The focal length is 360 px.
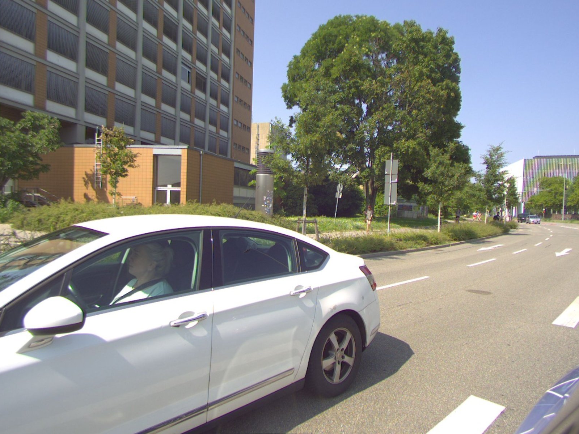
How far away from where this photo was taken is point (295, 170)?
11322mm

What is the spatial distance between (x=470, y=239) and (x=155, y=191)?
19804 mm

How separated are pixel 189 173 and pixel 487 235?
65.5ft

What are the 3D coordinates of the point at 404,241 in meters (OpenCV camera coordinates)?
(4.79, 0.99, 15.39)

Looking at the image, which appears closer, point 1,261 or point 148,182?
point 1,261

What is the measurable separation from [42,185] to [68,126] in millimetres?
5967

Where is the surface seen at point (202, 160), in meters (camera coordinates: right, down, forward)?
(-6.06, -3.78, 24.71)

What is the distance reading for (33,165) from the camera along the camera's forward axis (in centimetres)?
2068

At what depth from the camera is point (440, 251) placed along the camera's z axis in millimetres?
15232

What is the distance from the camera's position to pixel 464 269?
10.1m

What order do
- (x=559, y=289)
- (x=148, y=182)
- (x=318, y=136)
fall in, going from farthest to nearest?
(x=148, y=182) > (x=318, y=136) > (x=559, y=289)

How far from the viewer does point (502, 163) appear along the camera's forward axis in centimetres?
2866

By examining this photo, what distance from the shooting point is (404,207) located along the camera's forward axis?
4536 centimetres

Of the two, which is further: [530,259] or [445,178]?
[445,178]

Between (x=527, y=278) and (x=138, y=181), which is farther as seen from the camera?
(x=138, y=181)

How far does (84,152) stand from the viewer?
24.4 m

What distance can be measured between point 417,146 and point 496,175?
23.4 ft

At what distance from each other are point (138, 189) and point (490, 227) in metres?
24.5

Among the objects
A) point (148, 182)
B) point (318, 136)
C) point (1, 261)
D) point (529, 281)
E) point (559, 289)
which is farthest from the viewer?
point (148, 182)

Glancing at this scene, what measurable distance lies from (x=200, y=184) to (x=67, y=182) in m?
9.72

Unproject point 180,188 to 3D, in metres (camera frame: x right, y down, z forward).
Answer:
(-7.20, -1.81, 23.25)

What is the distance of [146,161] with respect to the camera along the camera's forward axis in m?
23.5

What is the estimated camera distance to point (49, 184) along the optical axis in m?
25.0
